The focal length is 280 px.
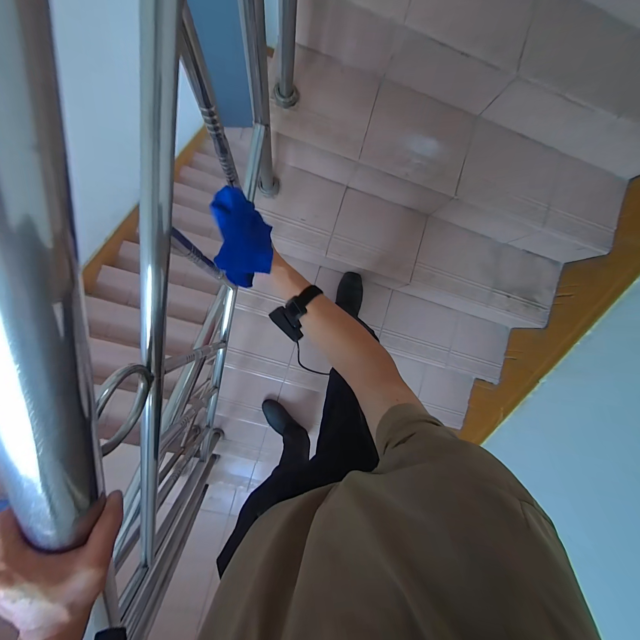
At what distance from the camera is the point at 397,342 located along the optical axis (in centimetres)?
106.4

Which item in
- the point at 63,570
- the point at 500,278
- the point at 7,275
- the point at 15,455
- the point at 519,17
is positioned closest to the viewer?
the point at 7,275

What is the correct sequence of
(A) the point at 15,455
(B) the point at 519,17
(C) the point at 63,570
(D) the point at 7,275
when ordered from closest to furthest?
(D) the point at 7,275 → (A) the point at 15,455 → (C) the point at 63,570 → (B) the point at 519,17

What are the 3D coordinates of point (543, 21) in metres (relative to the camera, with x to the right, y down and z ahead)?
(0.520, -0.696, 0.652)

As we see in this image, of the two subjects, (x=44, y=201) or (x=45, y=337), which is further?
(x=45, y=337)

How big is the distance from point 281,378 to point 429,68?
1.086m

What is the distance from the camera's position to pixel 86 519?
271 millimetres

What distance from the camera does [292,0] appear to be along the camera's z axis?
53.3 centimetres

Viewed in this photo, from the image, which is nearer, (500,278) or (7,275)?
(7,275)

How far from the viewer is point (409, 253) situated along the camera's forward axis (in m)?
0.932

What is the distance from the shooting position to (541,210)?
81.2 cm

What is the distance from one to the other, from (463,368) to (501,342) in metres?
0.183

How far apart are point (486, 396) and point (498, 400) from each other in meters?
0.057

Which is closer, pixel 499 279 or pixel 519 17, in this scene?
pixel 519 17

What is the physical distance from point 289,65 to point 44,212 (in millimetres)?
734

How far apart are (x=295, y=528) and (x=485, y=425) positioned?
1060 mm

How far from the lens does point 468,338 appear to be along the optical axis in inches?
43.47

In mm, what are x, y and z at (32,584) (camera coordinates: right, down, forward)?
(-247, 227, 240)

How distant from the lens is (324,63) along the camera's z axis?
0.732 meters

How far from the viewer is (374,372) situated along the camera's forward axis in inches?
16.43

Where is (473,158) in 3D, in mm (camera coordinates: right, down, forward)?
(449, -473, 821)

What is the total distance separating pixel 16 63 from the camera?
0.118 meters

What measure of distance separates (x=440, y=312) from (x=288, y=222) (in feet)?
2.136
